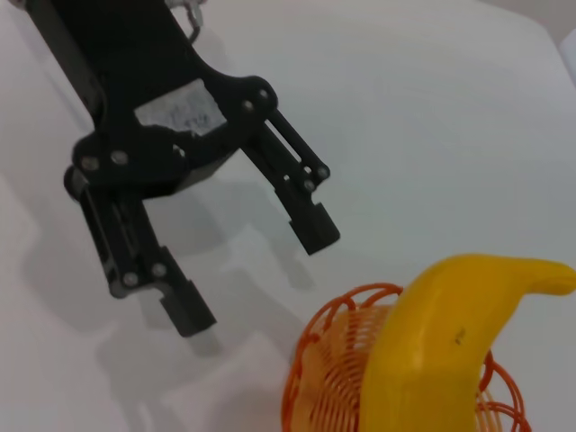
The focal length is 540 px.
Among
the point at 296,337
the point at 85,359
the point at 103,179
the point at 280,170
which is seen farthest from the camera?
the point at 296,337

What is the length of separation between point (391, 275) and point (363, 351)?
6.9 cm

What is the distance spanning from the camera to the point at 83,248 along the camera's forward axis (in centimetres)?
27.2

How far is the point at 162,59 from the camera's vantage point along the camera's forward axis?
0.578ft

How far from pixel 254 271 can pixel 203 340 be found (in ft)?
0.159

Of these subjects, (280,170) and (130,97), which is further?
(280,170)

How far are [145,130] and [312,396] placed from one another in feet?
0.491

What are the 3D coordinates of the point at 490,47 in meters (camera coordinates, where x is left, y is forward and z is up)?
(-0.180, 0.505, 0.156)

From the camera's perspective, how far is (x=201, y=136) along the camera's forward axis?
0.176 meters

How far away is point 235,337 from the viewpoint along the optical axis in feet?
0.894

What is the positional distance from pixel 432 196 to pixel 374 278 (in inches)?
3.43

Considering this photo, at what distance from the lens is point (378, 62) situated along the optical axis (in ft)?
1.434

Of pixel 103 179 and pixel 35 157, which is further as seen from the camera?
pixel 35 157

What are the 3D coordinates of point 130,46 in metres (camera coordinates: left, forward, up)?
(0.052, 0.173, 0.054)

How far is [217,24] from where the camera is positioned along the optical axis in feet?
1.306

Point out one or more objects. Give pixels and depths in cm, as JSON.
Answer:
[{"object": "basket", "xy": [325, 357], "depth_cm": 26.0}]

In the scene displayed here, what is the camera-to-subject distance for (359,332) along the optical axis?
0.879ft

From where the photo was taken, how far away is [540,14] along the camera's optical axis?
22.60 inches
